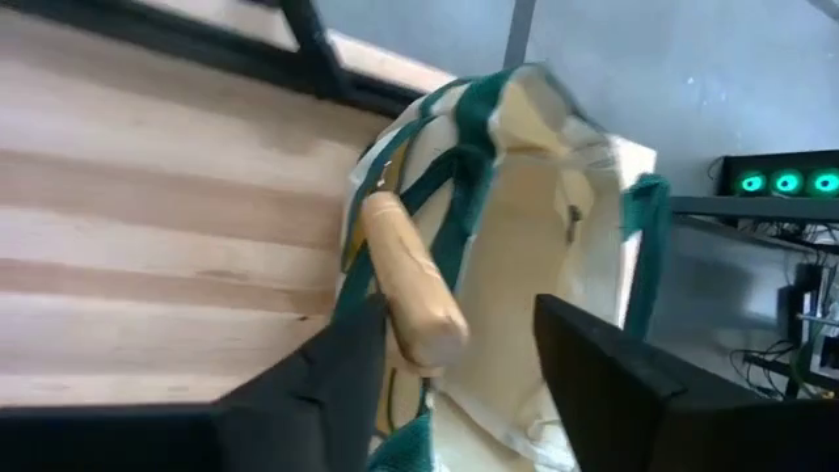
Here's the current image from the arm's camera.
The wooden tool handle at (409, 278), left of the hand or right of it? Hmm, left.
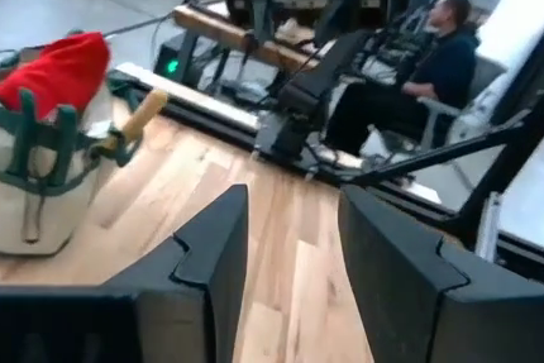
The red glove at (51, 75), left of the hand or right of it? Hmm, left.
